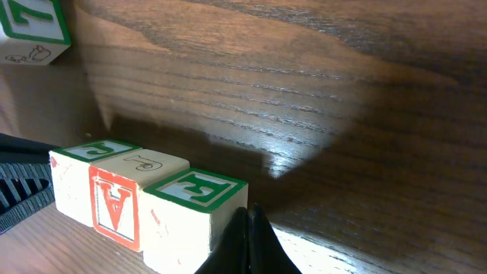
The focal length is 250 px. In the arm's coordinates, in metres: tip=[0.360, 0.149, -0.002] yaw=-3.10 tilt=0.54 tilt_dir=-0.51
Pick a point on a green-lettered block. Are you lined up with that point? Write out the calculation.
Green-lettered block: pixel (199, 209)
Spot straight below the gripper: (240, 226)
Gap right in the image ≈ -0.006 m
Gap up in the image ≈ 0.012 m
Image right, in the arm's axes = (cos(yaw), sin(yaw)) = (cos(-3.10), sin(-3.10)) = (-0.999, -0.042)
Image up, in the arm's axes = (-sin(yaw), cos(yaw)) = (0.042, -0.999)
Move = gap right * image right + gap up * image up = -0.006 * (-0.999, -0.042) + 0.012 * (0.042, -0.999) = (0.006, -0.012) m
Target = tip + move = (0.360, 0.149) + (0.006, -0.012) = (0.366, 0.137) m
Distance to move = sqrt(0.006^2 + (-0.012)^2) = 0.013 m
Lined up (within 0.02 m)? 0.013 < 0.02, so yes
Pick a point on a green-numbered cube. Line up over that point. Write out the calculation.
Green-numbered cube: pixel (30, 27)
Spot straight below the gripper: (240, 226)
Gap right in the image ≈ -0.113 m
Gap up in the image ≈ 0.084 m
Image right, in the arm's axes = (cos(yaw), sin(yaw)) = (cos(-3.10), sin(-3.10)) = (-0.999, -0.042)
Image up, in the arm's axes = (-sin(yaw), cos(yaw)) = (0.042, -0.999)
Move = gap right * image right + gap up * image up = -0.113 * (-0.999, -0.042) + 0.084 * (0.042, -0.999) = (0.116, -0.079) m
Target = tip + move = (0.360, 0.149) + (0.116, -0.079) = (0.476, 0.070) m
Distance to move = sqrt(0.116^2 + (-0.079)^2) = 0.140 m
Lined up to begin with (within 0.02 m)? 0.140 >= 0.02, so no
